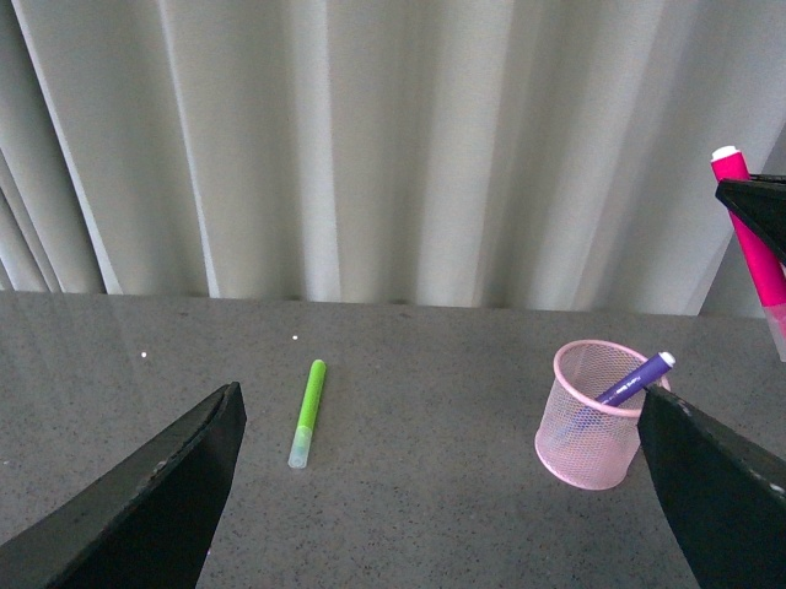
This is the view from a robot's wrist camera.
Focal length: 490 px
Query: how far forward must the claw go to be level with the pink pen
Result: 18.7 cm
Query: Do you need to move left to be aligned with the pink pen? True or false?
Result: false
